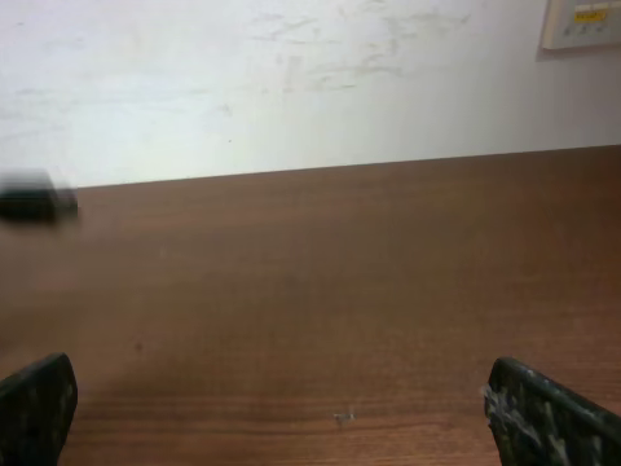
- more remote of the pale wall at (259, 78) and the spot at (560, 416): the pale wall at (259, 78)
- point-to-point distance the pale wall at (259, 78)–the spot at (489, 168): 33.5 centimetres
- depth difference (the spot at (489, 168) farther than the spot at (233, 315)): 22.8 centimetres
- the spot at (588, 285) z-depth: 37.4 centimetres
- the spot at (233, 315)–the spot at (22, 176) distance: 46.4 centimetres
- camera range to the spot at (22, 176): 59.8 centimetres
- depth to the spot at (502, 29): 54.4 centimetres
